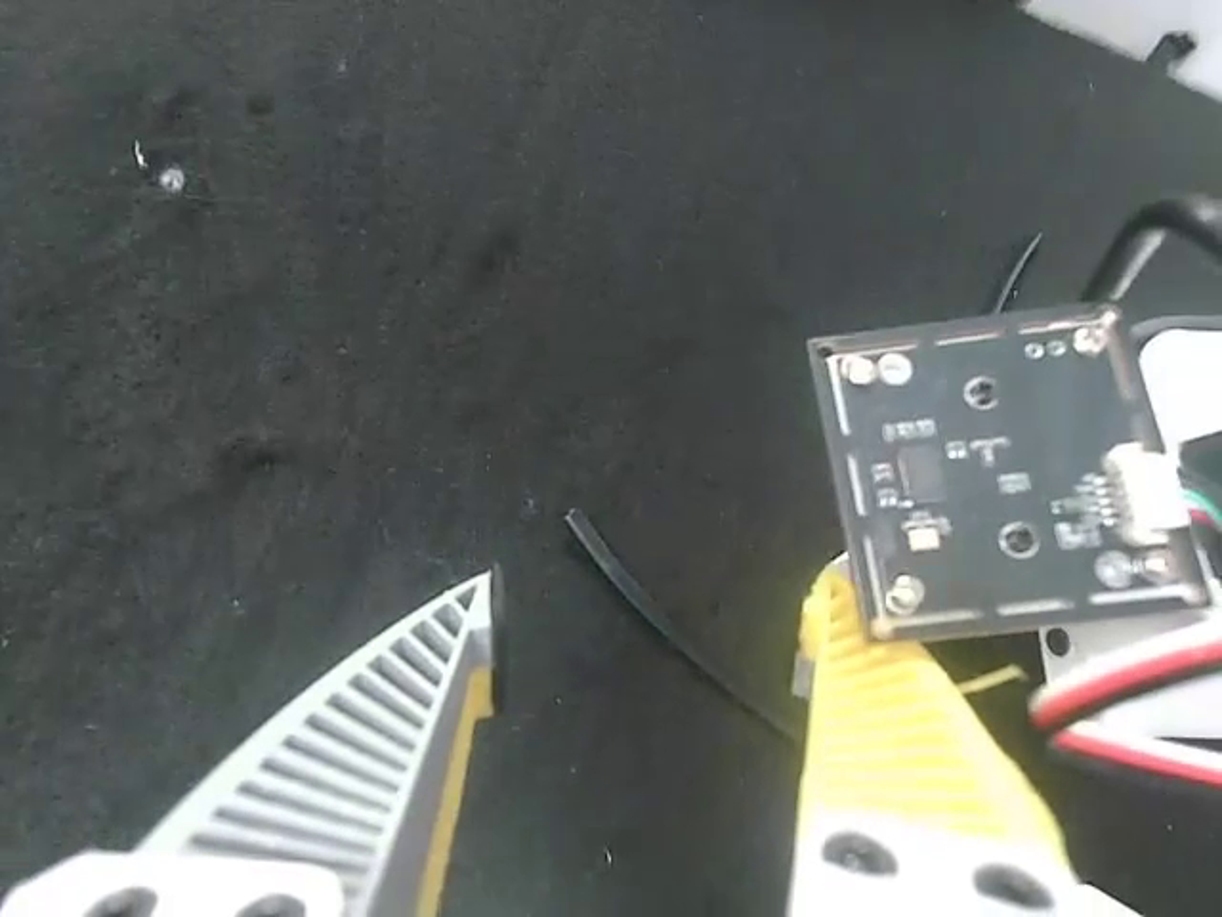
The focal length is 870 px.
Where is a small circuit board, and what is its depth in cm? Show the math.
Location: (1007, 486)
Endpoints: (987, 317), (1029, 630)
Span in pixels = √((1029 - 987)² + (630 - 317)²) = 316 px
Actual span ≈ 3.9 cm
Depth = focal length · actual span / span in pixels = 870 · 3.9 / 316 = 10.7 cm
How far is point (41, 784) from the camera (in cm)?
16.6
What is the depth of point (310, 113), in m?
0.253
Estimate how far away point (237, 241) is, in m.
0.228
